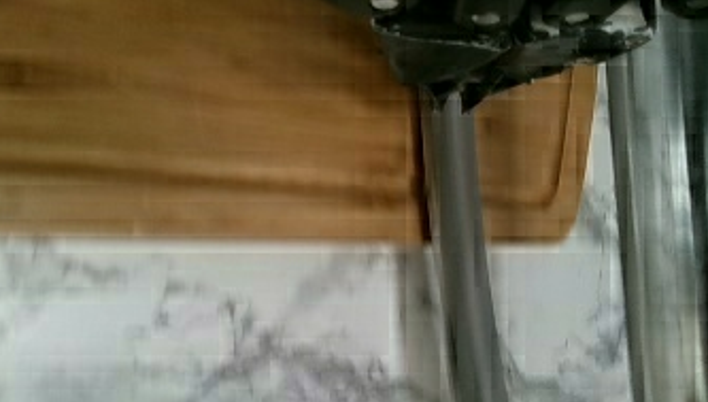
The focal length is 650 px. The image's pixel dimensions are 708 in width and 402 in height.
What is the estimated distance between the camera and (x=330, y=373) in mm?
222

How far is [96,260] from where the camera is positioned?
180 millimetres

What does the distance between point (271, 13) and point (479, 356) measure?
0.408 ft

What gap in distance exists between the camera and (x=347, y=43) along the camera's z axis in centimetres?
20.9

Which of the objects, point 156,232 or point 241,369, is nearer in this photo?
point 156,232

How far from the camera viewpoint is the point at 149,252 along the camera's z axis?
18.9cm

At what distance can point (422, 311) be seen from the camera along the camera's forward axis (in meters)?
0.25

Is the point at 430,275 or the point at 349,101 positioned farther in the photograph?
the point at 430,275

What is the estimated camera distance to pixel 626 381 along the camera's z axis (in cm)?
32.0

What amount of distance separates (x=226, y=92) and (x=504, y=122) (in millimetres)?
112

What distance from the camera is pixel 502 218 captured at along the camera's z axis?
24.7 centimetres

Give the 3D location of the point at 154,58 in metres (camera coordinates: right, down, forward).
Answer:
(-0.053, -0.038, 0.174)

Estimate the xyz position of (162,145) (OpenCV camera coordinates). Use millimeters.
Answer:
(-51, -15, 174)

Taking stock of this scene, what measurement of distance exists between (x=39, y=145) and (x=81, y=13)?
0.115 feet

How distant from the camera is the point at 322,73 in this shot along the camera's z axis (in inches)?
8.00

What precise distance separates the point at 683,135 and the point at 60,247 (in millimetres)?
293

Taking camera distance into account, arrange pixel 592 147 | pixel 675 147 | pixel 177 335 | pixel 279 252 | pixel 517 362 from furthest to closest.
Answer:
pixel 675 147 → pixel 592 147 → pixel 517 362 → pixel 279 252 → pixel 177 335

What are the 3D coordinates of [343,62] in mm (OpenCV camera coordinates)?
(-3, -44, 208)

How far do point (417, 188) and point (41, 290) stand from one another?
0.12m

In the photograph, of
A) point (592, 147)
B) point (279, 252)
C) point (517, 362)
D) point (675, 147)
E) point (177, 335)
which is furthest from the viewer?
point (675, 147)

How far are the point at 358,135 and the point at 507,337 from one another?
118mm

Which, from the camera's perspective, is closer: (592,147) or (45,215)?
(45,215)

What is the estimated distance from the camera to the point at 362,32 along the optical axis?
8.34 inches
